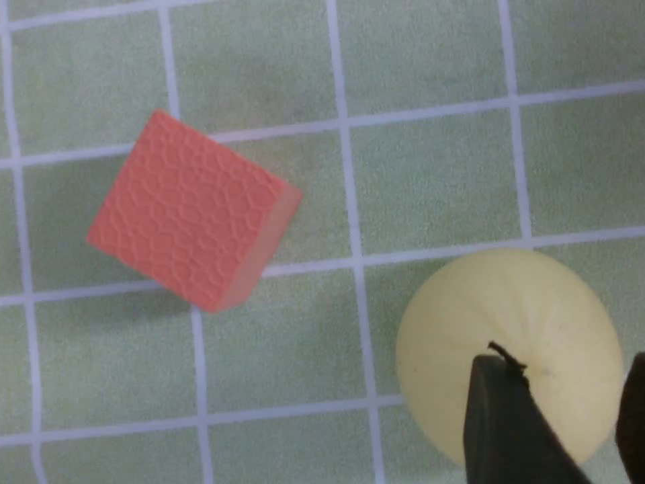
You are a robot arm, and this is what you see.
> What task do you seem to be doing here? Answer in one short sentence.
I seem to be picking up or placing objects on a checked cloth.
> Determine the distance from the spot at pixel <351, 85> to the red cube @ <189, 208>. Reply in plain English.
I'd say 6.4 centimetres.
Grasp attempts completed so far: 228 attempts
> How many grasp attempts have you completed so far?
228 attempts
> Could you check if the red cube @ <189, 208> is closer to the camera than 21 centimetres?
yes
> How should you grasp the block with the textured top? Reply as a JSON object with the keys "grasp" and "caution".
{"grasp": "turn the gripper to line up with two opposite flat sides, then close on them", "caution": "close gently so the block doesn't twist or slip"}
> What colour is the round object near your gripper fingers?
Pale yellow
